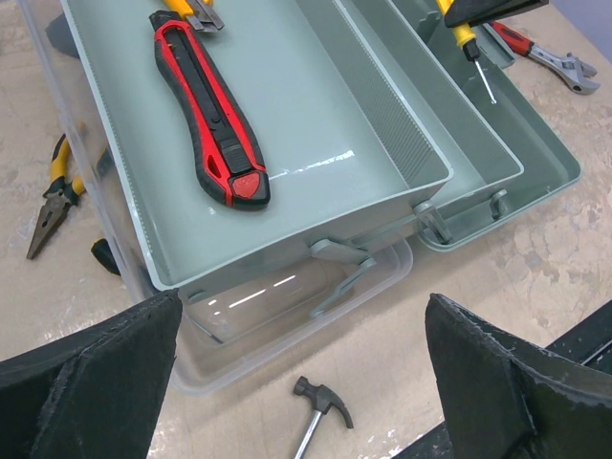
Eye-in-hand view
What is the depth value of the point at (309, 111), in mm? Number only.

281

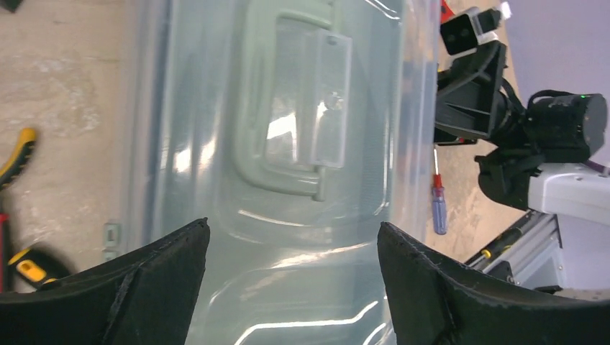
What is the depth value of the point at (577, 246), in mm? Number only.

680

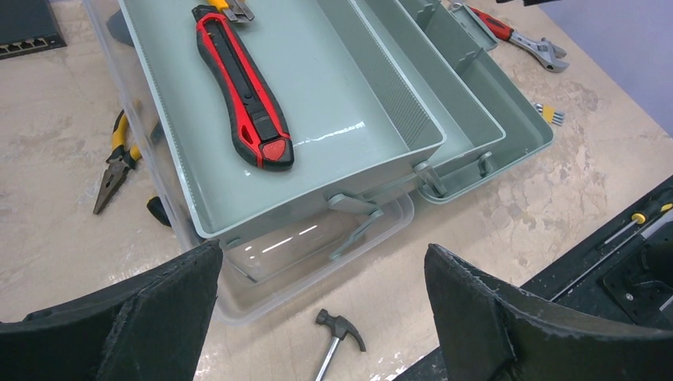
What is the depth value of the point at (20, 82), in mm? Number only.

450

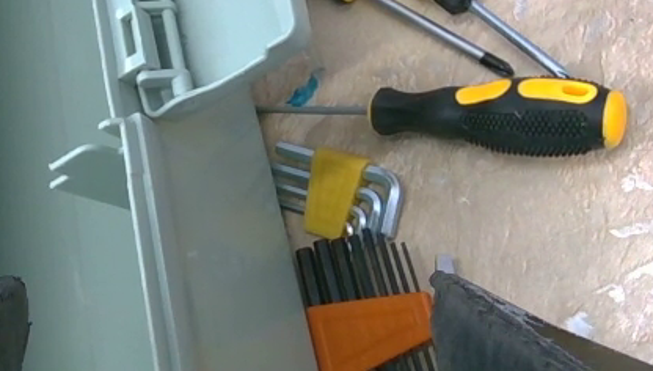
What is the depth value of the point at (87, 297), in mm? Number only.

321

